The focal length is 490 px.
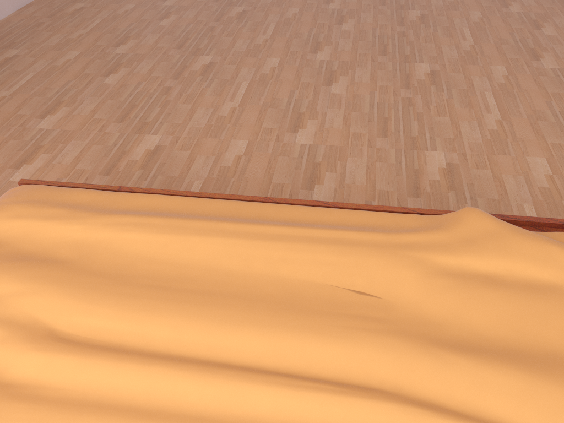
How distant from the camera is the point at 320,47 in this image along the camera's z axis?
8.80 feet

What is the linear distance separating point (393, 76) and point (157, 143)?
1.18m

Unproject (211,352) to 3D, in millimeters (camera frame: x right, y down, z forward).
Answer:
(-122, 242, 840)

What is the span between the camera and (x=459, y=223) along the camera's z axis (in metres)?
1.07

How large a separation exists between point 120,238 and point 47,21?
8.86ft

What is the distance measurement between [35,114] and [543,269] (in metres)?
2.12

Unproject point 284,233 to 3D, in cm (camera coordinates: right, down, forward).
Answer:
(1, 5, 106)

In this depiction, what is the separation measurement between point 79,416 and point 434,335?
0.60 meters

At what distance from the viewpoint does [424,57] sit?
2.54m

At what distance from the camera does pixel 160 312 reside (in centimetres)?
90

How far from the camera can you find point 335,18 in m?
3.03

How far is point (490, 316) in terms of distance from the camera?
89 cm

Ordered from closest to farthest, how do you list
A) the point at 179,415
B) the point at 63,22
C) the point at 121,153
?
the point at 179,415 < the point at 121,153 < the point at 63,22

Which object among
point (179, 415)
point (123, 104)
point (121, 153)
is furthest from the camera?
point (123, 104)

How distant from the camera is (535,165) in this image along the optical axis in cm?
179

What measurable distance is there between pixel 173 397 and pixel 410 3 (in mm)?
3113

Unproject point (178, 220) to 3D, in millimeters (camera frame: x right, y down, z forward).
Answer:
(-234, 21, 1103)

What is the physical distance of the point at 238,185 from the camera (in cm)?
175

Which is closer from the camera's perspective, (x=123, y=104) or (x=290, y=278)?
(x=290, y=278)

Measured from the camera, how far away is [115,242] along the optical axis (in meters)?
1.07

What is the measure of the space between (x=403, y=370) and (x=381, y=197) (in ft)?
3.08

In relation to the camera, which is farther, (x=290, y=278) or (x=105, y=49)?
(x=105, y=49)

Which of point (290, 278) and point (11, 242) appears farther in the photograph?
point (11, 242)
